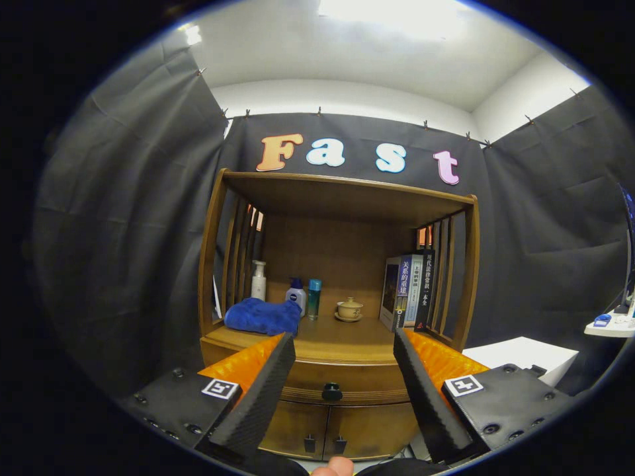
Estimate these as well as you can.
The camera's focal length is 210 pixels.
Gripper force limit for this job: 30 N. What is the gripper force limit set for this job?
30 N
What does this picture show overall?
A fisheye view of a two-jawed gripper facing a wooden cabinet that holds bottles, a blue cloth, a lidded cup and books, with colourful letters on the dark backdrop above.
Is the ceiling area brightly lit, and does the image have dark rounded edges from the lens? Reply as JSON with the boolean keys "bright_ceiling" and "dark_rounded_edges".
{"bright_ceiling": true, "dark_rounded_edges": true}
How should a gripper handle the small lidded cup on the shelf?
Grip it gently and keep it upright so the lid doesn't fall off.
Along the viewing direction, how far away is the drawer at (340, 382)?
0.33 m
